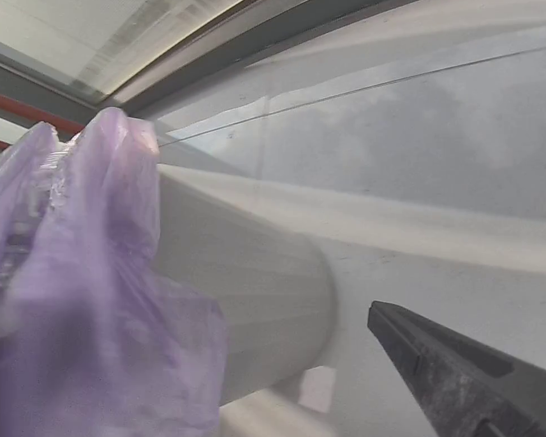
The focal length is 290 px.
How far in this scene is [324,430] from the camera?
0.901 ft

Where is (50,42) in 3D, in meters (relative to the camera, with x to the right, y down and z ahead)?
(-0.548, -0.422, 0.507)

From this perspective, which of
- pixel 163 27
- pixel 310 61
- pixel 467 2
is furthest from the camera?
pixel 163 27

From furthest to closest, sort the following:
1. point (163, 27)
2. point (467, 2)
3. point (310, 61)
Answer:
point (163, 27) → point (310, 61) → point (467, 2)

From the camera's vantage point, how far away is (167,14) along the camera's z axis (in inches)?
17.75

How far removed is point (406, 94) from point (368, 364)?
0.278 metres

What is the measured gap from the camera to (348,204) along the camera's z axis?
12.39 inches

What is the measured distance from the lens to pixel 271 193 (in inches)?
15.01

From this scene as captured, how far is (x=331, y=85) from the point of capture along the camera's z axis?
35.4 cm

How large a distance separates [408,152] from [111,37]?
0.644 metres

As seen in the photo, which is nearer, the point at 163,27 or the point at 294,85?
the point at 294,85

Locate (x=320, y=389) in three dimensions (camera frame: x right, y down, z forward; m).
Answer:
(0.053, 0.177, 0.289)

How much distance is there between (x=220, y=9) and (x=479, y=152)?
47.3cm

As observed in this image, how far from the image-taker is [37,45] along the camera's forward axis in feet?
1.679

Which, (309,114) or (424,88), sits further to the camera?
(309,114)

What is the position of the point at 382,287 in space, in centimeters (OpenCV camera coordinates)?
(10.5, 6.7, 27.8)

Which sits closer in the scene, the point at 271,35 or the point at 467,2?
the point at 467,2

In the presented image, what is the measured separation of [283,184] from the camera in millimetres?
373

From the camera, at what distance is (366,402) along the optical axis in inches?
10.22

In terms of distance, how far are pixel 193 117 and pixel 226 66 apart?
119 millimetres

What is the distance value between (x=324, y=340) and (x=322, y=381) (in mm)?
43

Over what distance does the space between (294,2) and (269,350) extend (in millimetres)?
426

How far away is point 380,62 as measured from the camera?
315 millimetres
